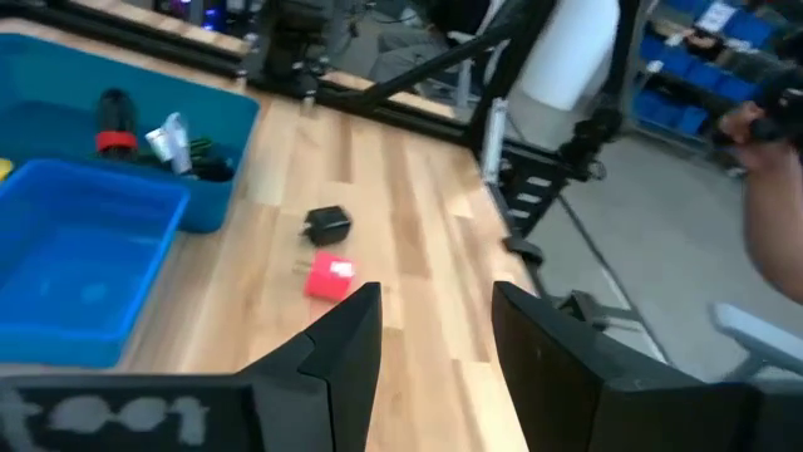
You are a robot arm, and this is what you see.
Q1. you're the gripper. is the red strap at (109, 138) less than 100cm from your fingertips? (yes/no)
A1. Yes.

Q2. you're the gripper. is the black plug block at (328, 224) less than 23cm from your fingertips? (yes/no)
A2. No.

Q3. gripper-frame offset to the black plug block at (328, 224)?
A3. 8.9cm to the left, 8.1cm down and 29.6cm forward.

